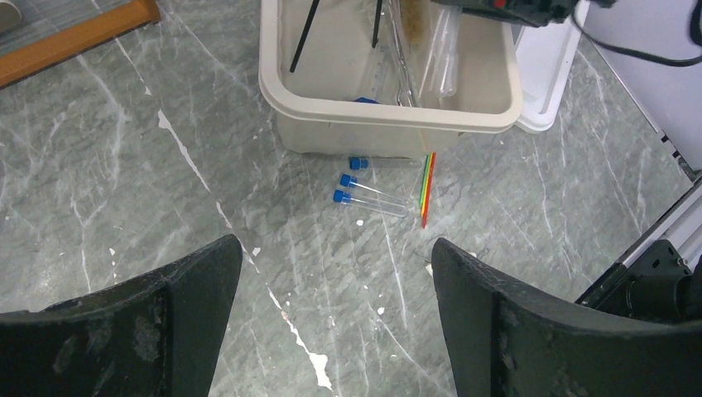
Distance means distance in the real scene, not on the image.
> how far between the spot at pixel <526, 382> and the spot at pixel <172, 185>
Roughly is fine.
0.36 metres
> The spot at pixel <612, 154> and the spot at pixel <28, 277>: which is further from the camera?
the spot at pixel <612, 154>
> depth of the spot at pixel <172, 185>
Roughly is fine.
0.35 metres
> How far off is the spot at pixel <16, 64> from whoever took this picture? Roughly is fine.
0.33 metres
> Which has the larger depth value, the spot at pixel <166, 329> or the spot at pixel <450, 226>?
the spot at pixel <450, 226>
